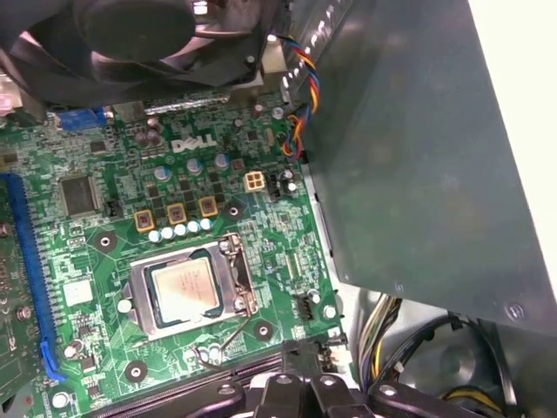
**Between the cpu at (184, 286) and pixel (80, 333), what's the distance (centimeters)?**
about 6.2 centimeters

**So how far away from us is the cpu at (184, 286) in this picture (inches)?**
about 7.7 inches

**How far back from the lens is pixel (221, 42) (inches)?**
about 5.9 inches

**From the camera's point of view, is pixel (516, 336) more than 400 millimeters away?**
no

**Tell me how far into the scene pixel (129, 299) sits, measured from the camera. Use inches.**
about 7.6 inches

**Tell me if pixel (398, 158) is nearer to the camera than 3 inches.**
no

